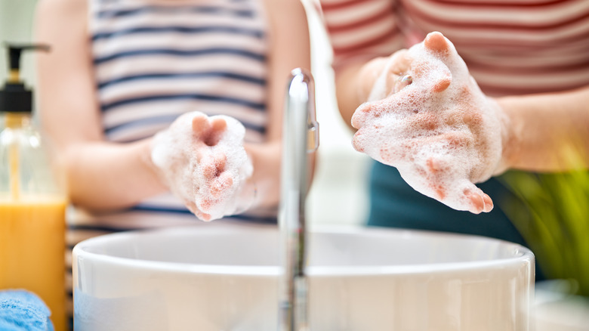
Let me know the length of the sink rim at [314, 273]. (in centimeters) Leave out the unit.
40.0
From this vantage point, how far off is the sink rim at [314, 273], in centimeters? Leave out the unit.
71.1
